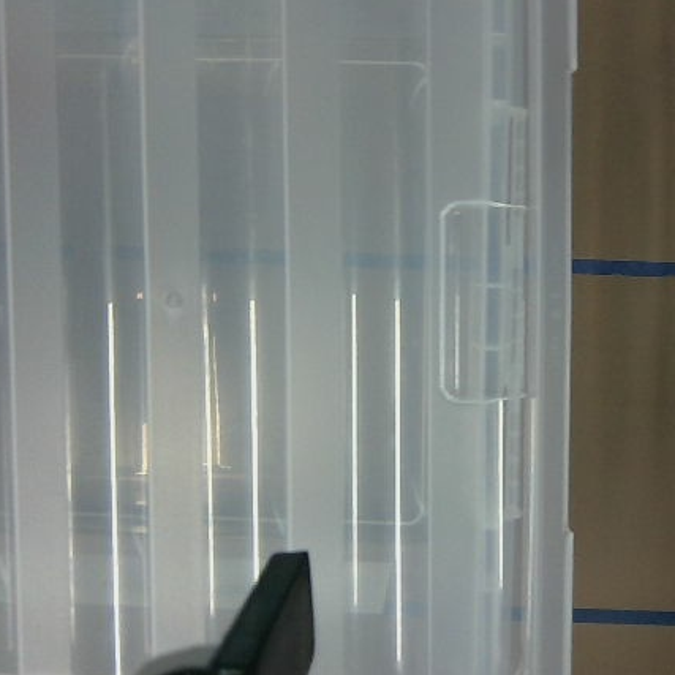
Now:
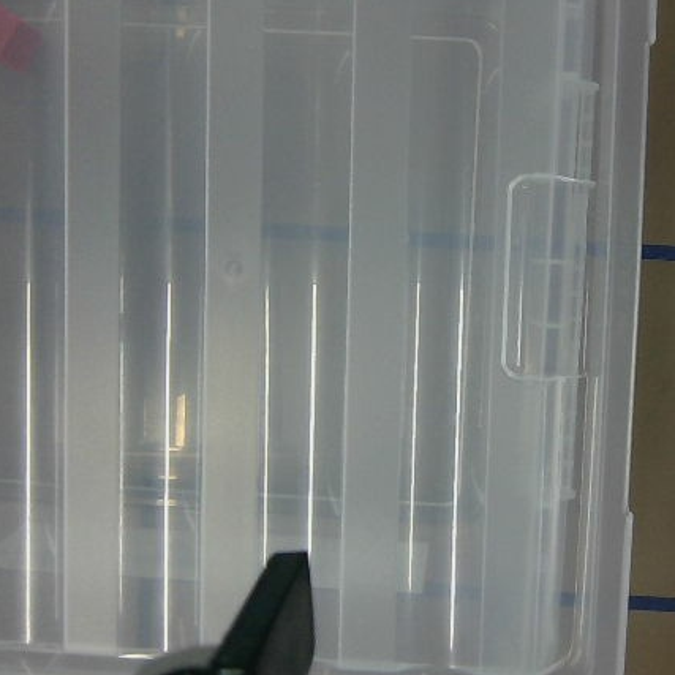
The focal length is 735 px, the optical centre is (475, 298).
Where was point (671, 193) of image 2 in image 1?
[624, 208]
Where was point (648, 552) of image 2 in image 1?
[612, 565]
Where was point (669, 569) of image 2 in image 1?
[633, 582]
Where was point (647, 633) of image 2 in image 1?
[613, 646]
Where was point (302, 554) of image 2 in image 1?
on the gripper
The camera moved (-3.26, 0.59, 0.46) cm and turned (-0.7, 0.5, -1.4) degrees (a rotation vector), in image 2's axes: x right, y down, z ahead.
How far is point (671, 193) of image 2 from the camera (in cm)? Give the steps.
In image 1: (624, 208)
Lens distortion: small
Corrected for the turn = (624, 208) rotated by (0.7, -0.5, 1.4) degrees = (620, 203)
Parallax in x = 620 − 671 = -51 px
Pixels from centre = 620 − 475 = 145 px
Depth = (focal length × move right − pixels from centre × move ahead) / parallax = (735 × (-3.26) − 145 × 0.46) / (-51) = (-2396.1 − 66.7) / (-51) = -2462.8 / (-51) = 48.3 cm
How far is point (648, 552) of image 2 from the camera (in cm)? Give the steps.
In image 1: (612, 565)
Lens distortion: small
Corrected for the turn = (612, 565) rotated by (0.7, -0.5, 1.4) degrees = (598, 558)
Parallax in x = 598 − 648 = -50 px
Pixels from centre = 598 − 475 = 123 px
Depth = (focal length × move right − pixels from centre × move ahead) / parallax = (735 × (-3.26) − 123 × 0.46) / (-50) = (-2396.1 − 56.58) / (-50) = -2452.68 / (-50) = 49.1 cm
